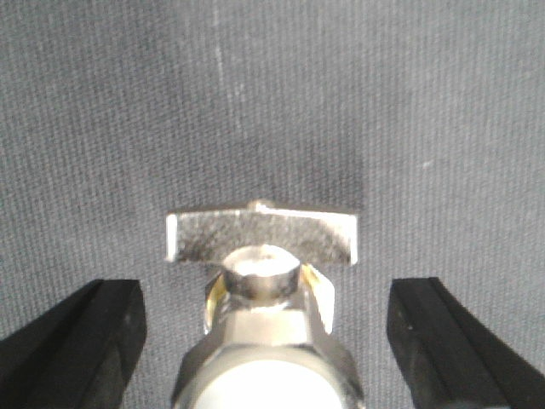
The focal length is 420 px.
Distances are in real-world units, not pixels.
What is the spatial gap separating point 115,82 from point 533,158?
15.8cm

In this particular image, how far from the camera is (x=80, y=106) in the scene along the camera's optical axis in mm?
154

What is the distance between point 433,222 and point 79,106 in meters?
0.141

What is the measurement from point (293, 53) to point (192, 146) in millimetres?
51

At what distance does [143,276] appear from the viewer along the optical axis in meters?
0.170

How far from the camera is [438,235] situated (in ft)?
0.548

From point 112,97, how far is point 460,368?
5.33 inches

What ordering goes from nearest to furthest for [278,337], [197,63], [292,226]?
[278,337] < [292,226] < [197,63]

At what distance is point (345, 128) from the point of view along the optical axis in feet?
0.519

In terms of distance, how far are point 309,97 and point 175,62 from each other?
0.164 feet

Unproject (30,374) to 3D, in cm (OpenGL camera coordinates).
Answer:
(-3.9, -3.1, -7.0)

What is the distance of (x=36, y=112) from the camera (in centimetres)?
15.5

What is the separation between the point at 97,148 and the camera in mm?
158

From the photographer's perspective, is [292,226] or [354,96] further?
[354,96]

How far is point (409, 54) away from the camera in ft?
0.500

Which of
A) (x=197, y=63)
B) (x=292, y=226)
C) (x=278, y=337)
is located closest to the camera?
(x=278, y=337)

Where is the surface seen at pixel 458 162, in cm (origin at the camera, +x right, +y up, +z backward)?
(7.4, 0.9, -16.0)

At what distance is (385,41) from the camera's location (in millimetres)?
152

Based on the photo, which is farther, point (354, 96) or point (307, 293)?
point (354, 96)

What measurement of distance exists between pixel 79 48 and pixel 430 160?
0.134 m

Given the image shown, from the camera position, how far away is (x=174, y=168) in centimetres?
16.0

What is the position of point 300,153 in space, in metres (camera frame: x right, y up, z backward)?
(0.014, 0.012, -0.160)

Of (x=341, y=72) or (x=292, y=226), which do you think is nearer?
(x=292, y=226)
